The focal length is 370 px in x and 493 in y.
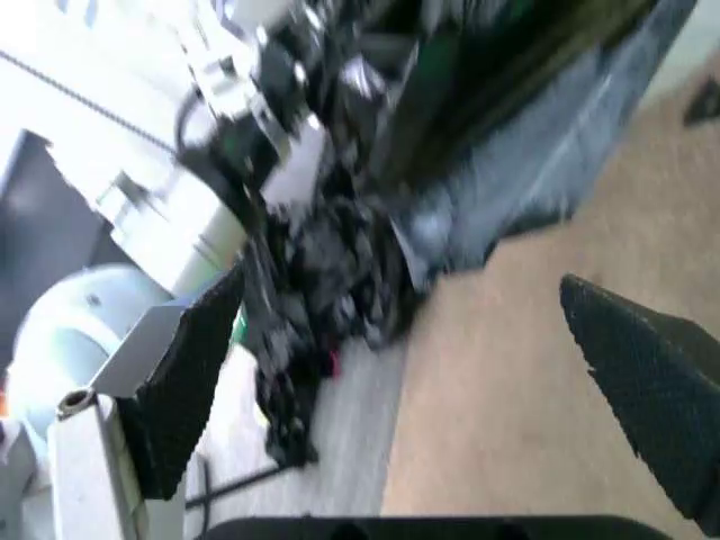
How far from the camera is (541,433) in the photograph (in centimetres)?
51.5

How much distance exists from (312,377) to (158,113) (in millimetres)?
733

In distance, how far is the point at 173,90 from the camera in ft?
3.46

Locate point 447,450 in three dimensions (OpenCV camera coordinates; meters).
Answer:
(0.153, 0.236, 0.635)

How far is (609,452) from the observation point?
443mm

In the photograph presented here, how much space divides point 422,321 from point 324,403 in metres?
0.36

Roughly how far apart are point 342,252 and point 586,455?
1.919 feet

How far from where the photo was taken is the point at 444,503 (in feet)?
1.99

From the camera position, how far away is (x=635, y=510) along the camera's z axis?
0.41 meters

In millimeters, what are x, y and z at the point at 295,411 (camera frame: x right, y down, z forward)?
(-175, 290, 1001)

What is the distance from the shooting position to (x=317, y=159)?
136.6cm

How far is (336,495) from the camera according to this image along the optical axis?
0.84m

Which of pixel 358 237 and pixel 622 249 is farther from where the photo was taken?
pixel 358 237

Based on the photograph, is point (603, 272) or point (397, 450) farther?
point (397, 450)

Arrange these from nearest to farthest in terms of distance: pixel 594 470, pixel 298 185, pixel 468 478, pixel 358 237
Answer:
1. pixel 594 470
2. pixel 468 478
3. pixel 358 237
4. pixel 298 185

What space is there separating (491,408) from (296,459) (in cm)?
56.6

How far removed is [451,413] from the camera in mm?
651

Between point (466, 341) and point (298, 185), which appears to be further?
point (298, 185)

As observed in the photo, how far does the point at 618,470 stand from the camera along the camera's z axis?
0.43 meters

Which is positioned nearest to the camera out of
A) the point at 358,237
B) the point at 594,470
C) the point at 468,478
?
the point at 594,470

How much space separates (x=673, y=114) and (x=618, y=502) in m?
0.39

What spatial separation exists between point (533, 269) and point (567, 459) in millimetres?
227

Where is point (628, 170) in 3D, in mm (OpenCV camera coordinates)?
(390, -108, 527)
